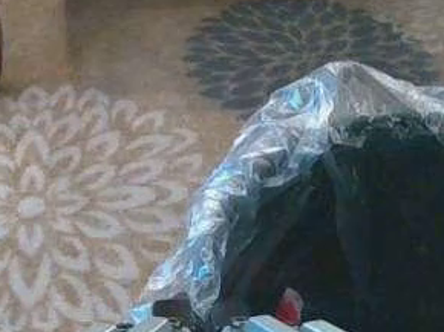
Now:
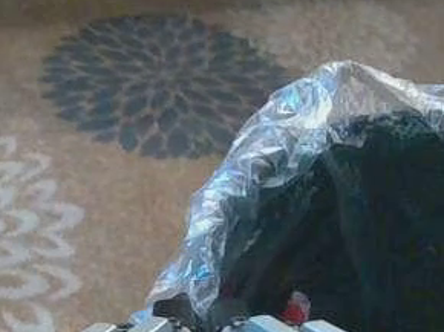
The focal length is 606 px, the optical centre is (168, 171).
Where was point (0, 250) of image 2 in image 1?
[152, 217]
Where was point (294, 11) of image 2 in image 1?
out of view
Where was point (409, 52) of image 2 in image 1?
out of view
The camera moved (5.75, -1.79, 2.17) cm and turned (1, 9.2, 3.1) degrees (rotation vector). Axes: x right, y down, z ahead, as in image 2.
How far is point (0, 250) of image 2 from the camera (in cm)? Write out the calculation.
In image 1: (152, 217)
Lens distortion: small
With the camera's turn undone = (152, 217) rotated by (-1, -9.2, -3.1) degrees = (56, 232)
Parallax in x = 56 - 0 = 56 px
Pixels from centre = 56 - 168 = -112 px
Depth = (focal length * move right - pixels from centre * move ahead) / parallax = (606 * 5.75 - (-112) * 2.17) / 56 = (3484.5 - (-243.04)) / 56 = 3727.54 / 56 = 66.6 cm
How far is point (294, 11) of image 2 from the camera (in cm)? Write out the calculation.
In image 1: out of view, so can't triangulate
Estimated depth ≈ 110.8 cm
